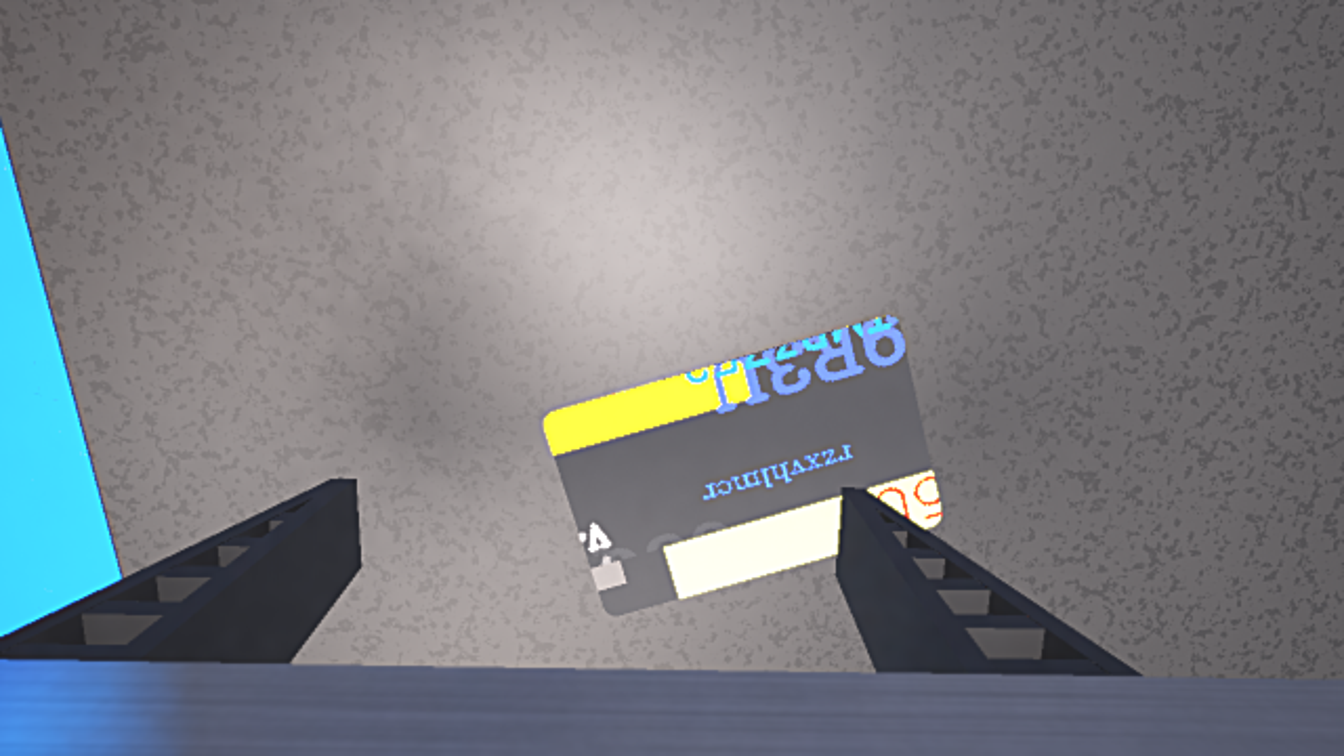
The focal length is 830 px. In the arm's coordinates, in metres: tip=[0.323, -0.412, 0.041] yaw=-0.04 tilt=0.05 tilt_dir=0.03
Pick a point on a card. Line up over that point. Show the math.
Card: at (742, 463)
Going straight down, the gripper lands at: (604, 451)
Gap right in the picture ≈ 0.033 m
Gap up in the picture ≈ -0.003 m
Picture right, in the arm's axes = (cos(yaw), sin(yaw)) = (cos(-0.04), sin(-0.04)) = (0.999, -0.040)
Picture up, in the arm's axes = (-sin(yaw), cos(yaw)) = (0.040, 0.999)
Move = gap right × picture right + gap up × picture up = 0.033 × (0.999, -0.040) + (-0.003) × (0.040, 0.999) = (0.033, -0.004) m
New position = tip + move = (0.323, -0.412) + (0.033, -0.004) = (0.356, -0.416) m
Distance to move = √(0.033² + (-0.004)²) = 0.033 m
Lined up to begin with (within 0.02 m)? 0.033 ≥ 0.02, so no
